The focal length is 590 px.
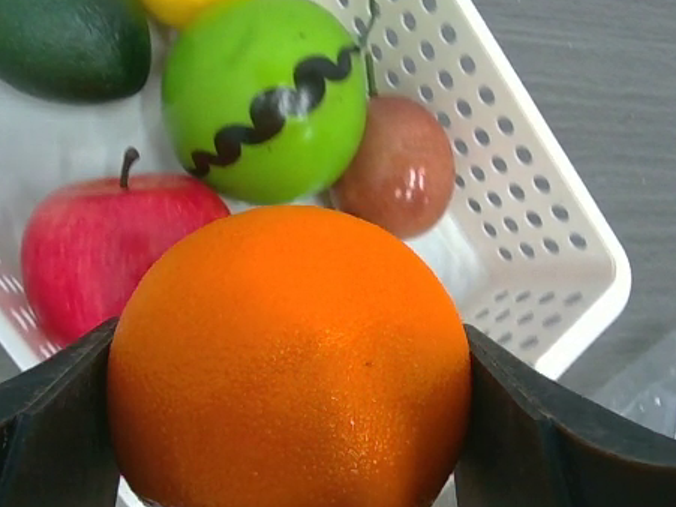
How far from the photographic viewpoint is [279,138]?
0.684 ft

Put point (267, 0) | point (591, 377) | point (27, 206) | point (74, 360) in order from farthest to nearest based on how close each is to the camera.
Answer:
point (591, 377), point (27, 206), point (267, 0), point (74, 360)

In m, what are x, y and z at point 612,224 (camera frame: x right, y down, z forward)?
(0.163, -0.017, 0.363)

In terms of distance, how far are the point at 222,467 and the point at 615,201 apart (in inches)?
13.12

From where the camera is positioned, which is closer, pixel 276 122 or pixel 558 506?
pixel 558 506

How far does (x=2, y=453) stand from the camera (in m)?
0.07

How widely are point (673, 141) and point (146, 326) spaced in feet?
1.25

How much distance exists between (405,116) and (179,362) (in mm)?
182

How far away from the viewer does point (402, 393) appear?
0.336 feet

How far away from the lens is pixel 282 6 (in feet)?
0.69

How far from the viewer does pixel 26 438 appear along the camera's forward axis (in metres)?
0.08

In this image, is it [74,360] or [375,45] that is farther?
[375,45]

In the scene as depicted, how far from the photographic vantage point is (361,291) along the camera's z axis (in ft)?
0.35

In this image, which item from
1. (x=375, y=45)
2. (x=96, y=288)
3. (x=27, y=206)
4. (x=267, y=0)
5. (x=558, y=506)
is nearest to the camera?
(x=558, y=506)

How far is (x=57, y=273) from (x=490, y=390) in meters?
0.14

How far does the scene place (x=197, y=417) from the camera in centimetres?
9.8

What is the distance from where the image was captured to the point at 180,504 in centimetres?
10.0

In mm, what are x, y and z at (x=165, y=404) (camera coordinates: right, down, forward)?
(-30, 26, 100)

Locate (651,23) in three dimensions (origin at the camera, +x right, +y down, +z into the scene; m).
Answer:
(0.199, -0.146, 0.390)

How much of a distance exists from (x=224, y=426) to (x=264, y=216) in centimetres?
4.3

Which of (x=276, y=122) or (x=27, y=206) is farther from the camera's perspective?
(x=27, y=206)

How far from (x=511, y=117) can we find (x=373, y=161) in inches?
2.32

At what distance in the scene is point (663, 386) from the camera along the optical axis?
35.1 cm
